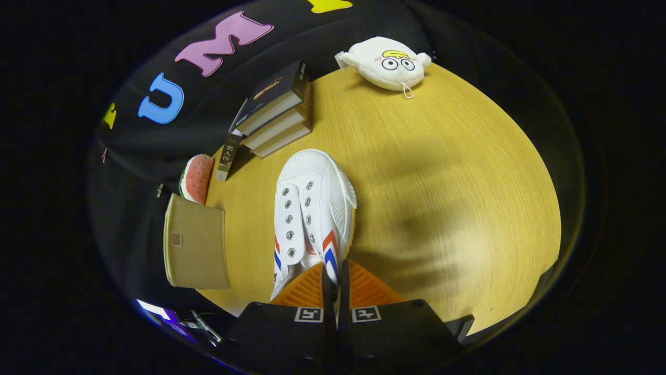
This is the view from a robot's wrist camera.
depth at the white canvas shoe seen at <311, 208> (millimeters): 155
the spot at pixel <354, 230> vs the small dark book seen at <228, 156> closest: spot at pixel <354, 230>
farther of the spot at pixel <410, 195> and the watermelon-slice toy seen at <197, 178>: watermelon-slice toy seen at <197, 178>
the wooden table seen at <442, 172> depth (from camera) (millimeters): 189
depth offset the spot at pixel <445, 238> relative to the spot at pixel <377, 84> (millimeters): -102
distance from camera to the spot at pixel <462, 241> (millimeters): 148
